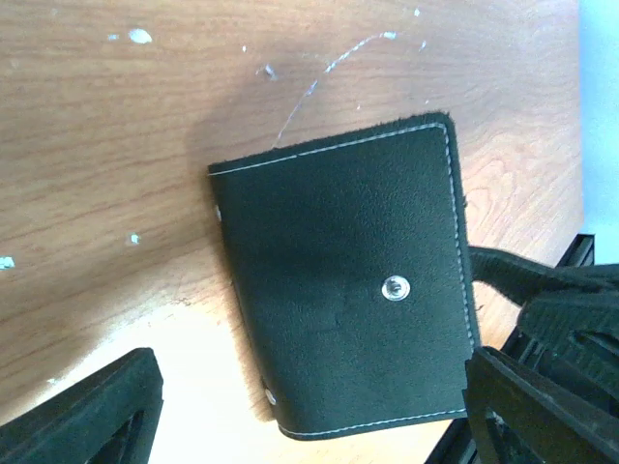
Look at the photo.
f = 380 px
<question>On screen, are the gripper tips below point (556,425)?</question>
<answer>no</answer>
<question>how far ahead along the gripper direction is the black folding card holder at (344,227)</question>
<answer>3.7 centimetres</answer>
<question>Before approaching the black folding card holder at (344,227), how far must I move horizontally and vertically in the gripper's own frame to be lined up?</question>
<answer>1.0 centimetres right and 2.3 centimetres up</answer>
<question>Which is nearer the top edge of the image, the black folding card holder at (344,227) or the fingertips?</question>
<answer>the black folding card holder at (344,227)</answer>
